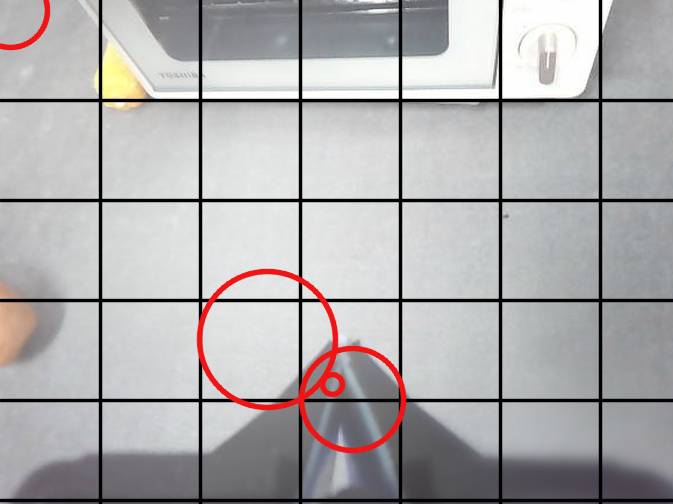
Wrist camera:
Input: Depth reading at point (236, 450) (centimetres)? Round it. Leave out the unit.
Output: 8
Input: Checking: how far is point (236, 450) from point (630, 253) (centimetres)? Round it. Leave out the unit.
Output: 36
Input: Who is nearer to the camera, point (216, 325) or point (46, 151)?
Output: point (216, 325)
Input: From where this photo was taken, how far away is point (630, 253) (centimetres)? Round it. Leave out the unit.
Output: 36
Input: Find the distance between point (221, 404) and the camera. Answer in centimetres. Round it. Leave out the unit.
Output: 37
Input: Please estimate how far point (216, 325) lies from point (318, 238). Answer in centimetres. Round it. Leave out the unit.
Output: 10
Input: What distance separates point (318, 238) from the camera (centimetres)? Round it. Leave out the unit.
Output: 41
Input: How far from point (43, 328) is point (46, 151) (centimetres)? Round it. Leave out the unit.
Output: 18
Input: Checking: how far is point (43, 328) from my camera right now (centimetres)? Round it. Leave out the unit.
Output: 42
